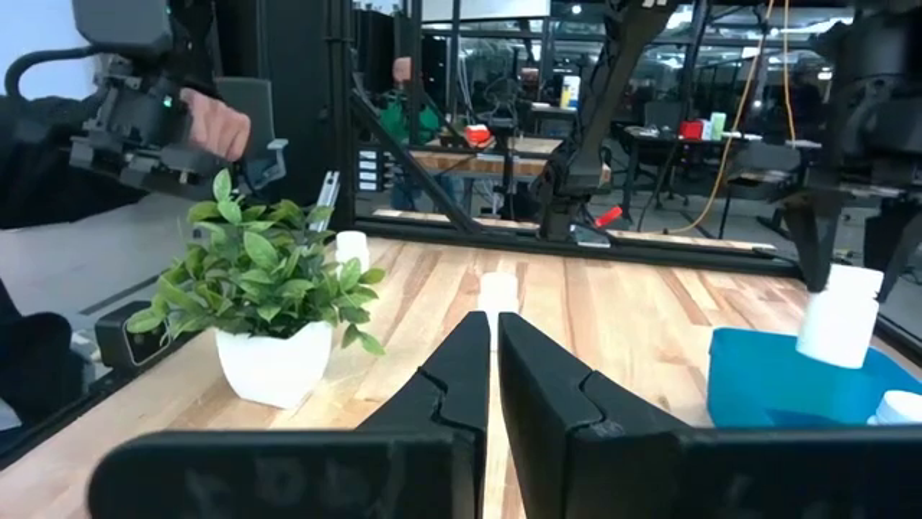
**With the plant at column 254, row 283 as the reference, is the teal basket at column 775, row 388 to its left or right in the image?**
right

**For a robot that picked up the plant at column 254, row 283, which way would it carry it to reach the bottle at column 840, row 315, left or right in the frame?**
right

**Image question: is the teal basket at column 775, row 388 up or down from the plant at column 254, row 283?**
down

